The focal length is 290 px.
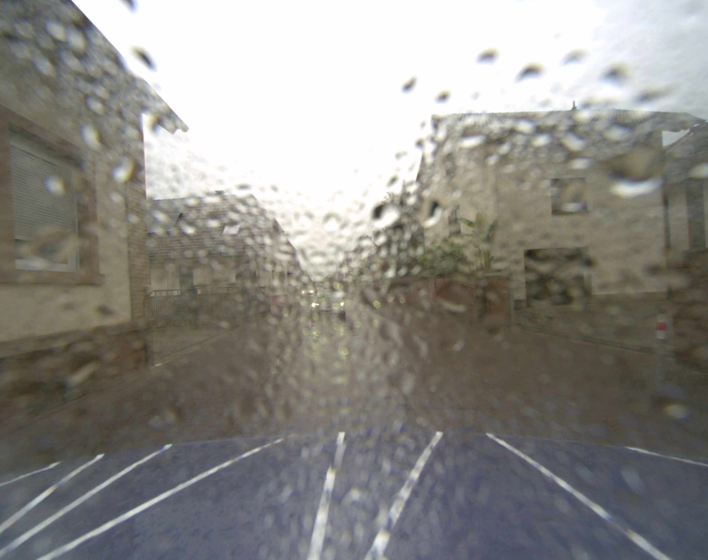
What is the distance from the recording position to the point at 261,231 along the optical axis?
60.0 ft

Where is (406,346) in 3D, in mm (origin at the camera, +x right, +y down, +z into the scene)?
(1367, 1756, 7617)

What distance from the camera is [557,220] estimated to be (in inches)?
427

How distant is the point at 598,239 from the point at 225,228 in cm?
1891

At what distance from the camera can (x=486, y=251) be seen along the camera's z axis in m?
11.5

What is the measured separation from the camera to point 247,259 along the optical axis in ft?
56.2

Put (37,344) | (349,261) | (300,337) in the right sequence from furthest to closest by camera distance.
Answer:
(349,261) > (300,337) > (37,344)

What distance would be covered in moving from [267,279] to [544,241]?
13.7 meters

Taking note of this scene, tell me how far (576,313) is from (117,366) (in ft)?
42.9

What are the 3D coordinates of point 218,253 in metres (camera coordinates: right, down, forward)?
(-7.90, -1.49, 16.61)

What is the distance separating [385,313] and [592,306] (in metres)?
8.69

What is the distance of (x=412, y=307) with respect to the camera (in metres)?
17.4

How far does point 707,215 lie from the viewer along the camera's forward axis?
15.4m

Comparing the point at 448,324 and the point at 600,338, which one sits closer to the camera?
the point at 600,338

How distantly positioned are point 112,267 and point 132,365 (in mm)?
1788

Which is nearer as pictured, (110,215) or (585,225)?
(110,215)

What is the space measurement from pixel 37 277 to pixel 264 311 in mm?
11778

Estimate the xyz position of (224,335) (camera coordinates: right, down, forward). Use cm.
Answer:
(-476, 204, 1040)

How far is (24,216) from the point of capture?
3.56 m

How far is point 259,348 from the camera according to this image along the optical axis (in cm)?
791

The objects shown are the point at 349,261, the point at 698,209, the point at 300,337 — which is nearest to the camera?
the point at 300,337

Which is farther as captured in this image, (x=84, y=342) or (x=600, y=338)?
(x=600, y=338)

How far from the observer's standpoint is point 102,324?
14.7 feet
